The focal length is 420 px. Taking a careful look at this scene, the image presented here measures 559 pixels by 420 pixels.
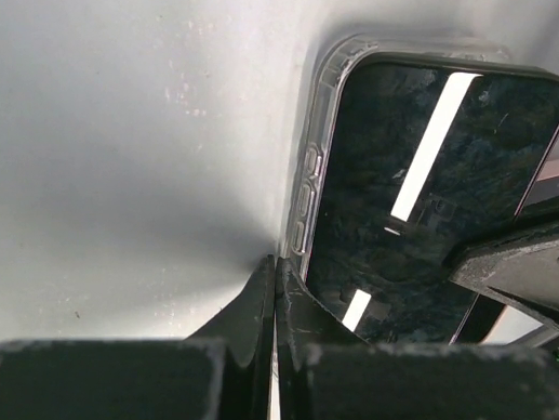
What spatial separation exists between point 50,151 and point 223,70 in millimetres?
44

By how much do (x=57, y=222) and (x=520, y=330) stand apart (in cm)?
44.5

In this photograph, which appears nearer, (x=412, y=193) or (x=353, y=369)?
(x=353, y=369)

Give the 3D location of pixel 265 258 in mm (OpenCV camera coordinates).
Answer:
(-5, 16, 145)

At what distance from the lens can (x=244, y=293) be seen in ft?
0.35

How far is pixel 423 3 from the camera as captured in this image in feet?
0.41

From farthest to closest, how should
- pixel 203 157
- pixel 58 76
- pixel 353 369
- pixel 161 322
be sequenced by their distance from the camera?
pixel 161 322, pixel 203 157, pixel 58 76, pixel 353 369

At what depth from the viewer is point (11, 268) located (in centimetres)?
10.1

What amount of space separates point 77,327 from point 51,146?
0.06 m

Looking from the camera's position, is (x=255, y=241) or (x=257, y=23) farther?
(x=255, y=241)

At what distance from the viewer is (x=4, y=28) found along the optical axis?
7.7cm

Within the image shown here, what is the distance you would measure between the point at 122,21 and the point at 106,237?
53mm

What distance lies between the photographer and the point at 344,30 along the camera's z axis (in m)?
0.12

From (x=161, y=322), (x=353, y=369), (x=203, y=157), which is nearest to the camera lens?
(x=353, y=369)

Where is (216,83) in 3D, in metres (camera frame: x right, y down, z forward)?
(-0.015, -0.031, 0.105)

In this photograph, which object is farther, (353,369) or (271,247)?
(271,247)

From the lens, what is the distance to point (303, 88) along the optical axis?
11.9 cm

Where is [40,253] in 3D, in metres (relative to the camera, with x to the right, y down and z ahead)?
(-0.059, 0.011, 0.103)

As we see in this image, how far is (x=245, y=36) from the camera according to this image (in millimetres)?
102

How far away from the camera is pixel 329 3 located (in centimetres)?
11.0

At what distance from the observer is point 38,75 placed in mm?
83

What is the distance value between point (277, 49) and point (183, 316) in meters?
0.09

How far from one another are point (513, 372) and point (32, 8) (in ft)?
0.30
